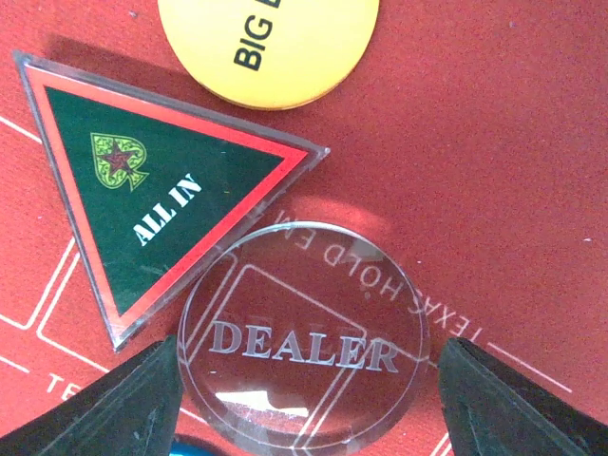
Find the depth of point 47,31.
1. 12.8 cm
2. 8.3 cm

2

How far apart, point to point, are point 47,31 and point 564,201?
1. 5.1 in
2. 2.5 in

1

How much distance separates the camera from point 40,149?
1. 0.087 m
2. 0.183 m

1

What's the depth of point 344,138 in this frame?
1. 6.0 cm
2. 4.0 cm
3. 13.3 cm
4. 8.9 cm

4

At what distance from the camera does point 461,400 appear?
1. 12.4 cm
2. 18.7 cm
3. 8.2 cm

3

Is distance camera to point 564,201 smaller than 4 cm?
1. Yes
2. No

2

